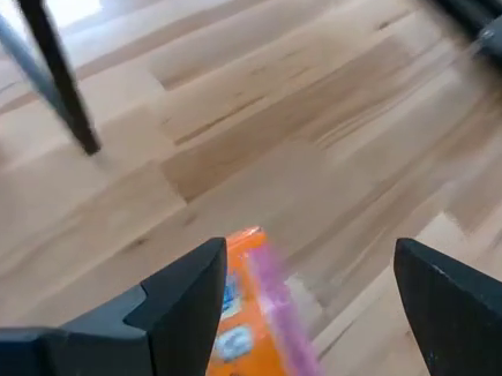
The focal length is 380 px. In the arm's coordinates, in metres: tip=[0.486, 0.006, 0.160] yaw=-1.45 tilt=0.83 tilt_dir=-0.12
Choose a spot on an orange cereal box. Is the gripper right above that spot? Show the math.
Orange cereal box: pixel (262, 365)
Where the gripper would land: (280, 286)
Error right in the picture ≈ -0.007 m
Error up in the picture ≈ -0.028 m
Picture right, in the arm's axes = (cos(yaw), sin(yaw)) = (cos(-1.45), sin(-1.45)) = (0.121, -0.993)
Picture up, in the arm's axes = (-sin(yaw), cos(yaw)) = (0.993, 0.121)
Move = error right × picture right + error up × picture up = -0.007 × (0.121, -0.993) + (-0.028) × (0.993, 0.121) = (-0.029, 0.004) m
Target = tip + move = (0.486, 0.006) + (-0.029, 0.004) = (0.457, 0.010) m
Length of the move = √((-0.029)² + 0.004²) = 0.029 m
Lined up (within 0.02 m)? 0.029 ≥ 0.02, so no
